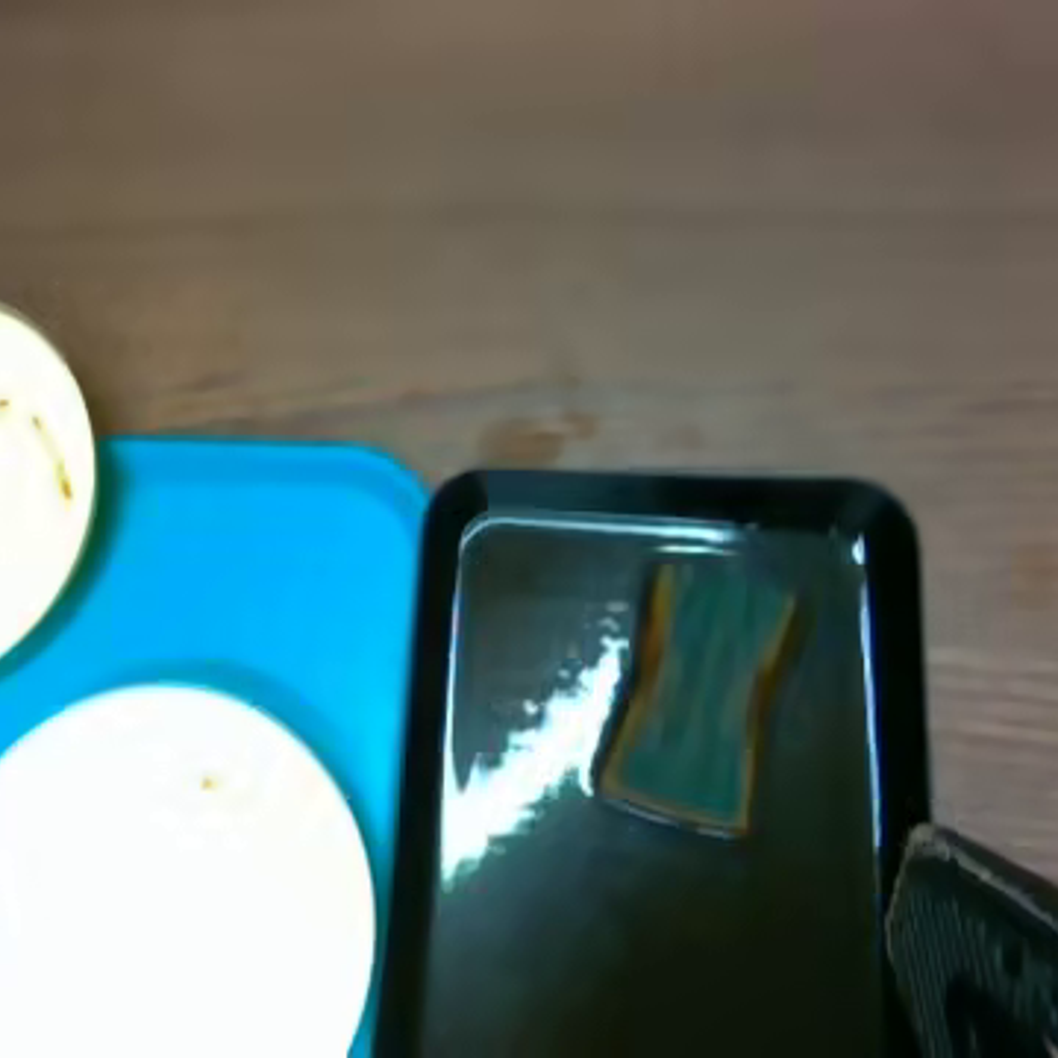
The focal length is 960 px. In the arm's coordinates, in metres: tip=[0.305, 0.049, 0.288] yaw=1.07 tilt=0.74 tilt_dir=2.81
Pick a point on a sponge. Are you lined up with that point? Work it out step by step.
Sponge: pixel (697, 692)
Spot straight below the gripper: (544, 833)
Error right in the image ≈ 0.061 m
Error up in the image ≈ 0.053 m
Image right, in the arm's axes = (cos(yaw), sin(yaw)) = (cos(1.07), sin(1.07)) = (0.480, 0.877)
Image up, in the arm's axes = (-sin(yaw), cos(yaw)) = (-0.877, 0.480)
Move = error right * image right + error up * image up = 0.061 * (0.480, 0.877) + 0.053 * (-0.877, 0.480) = (-0.017, 0.079) m
Target = tip + move = (0.305, 0.049) + (-0.017, 0.079) = (0.288, 0.128) m
Distance to move = sqrt((-0.017)^2 + 0.079^2) = 0.081 m
Lined up (within 0.02 m)? 0.081 >= 0.02, so no
